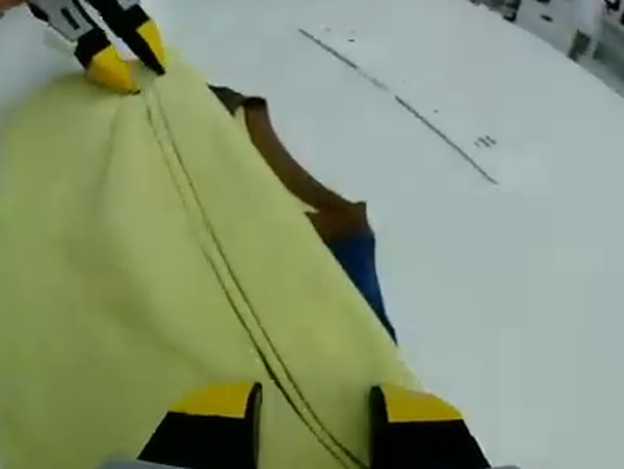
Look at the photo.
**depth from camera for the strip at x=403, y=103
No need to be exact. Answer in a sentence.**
The strip at x=403, y=103 has a depth from the camera of 26 centimeters.

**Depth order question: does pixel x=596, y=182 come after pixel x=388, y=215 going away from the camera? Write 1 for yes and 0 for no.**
1

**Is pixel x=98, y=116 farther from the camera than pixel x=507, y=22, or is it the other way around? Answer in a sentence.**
When pixel x=98, y=116 and pixel x=507, y=22 are compared by camera distance, the farther is pixel x=507, y=22.

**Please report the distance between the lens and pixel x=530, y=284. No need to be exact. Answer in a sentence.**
From where the picture was taken, pixel x=530, y=284 is about 16 centimeters away.

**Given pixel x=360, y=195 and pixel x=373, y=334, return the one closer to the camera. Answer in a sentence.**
Of pixel x=360, y=195 and pixel x=373, y=334, nearest the camera position is pixel x=373, y=334.

